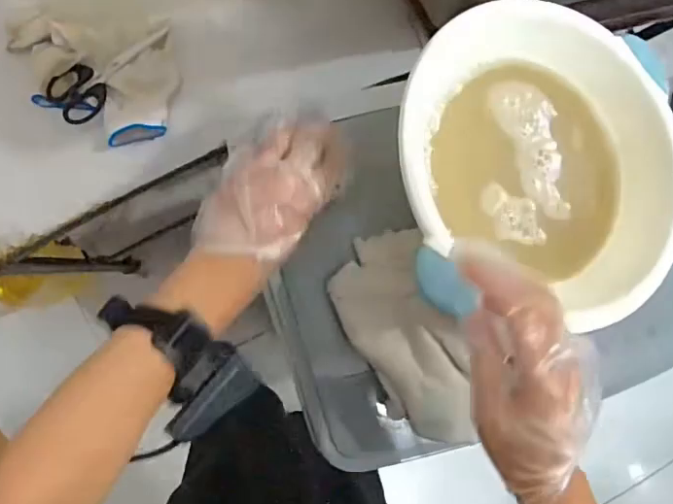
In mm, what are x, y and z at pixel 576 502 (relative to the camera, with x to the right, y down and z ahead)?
(154, 142, 324)

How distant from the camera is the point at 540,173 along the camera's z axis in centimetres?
48.6

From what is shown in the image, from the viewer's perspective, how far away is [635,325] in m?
0.53

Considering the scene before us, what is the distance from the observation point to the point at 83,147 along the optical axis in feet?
1.91

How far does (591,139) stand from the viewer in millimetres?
493

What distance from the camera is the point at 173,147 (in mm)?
615

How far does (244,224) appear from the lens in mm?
402

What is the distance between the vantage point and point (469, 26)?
42.4 centimetres

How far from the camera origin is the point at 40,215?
0.58 meters

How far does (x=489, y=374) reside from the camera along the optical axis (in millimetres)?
322
